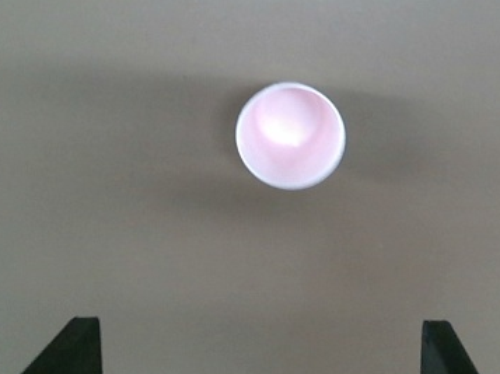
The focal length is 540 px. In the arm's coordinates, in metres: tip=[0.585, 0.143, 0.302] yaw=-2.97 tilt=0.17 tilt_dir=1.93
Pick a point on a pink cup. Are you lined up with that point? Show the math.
Pink cup: at (289, 130)
Where the gripper would land: (274, 112)
Error right in the image ≈ 0.012 m
Error up in the image ≈ -0.015 m
Image right, in the arm's axes = (cos(yaw), sin(yaw)) = (cos(-2.97), sin(-2.97)) = (-0.985, -0.171)
Image up, in the arm's axes = (-sin(yaw), cos(yaw)) = (0.171, -0.985)
Move = error right × image right + error up × image up = 0.012 × (-0.985, -0.171) + (-0.015) × (0.171, -0.985) = (-0.014, 0.013) m
Goal = tip + move = (0.585, 0.143) + (-0.014, 0.013) = (0.571, 0.156) m
Distance to move = √((-0.014)² + 0.013²) = 0.019 m
Lined up (within 0.02 m)? 0.019 < 0.02, so yes
